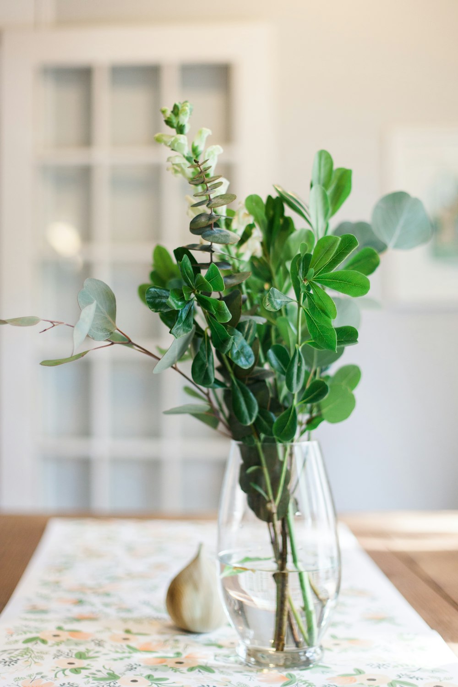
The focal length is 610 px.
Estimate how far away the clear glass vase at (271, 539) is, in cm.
53.0
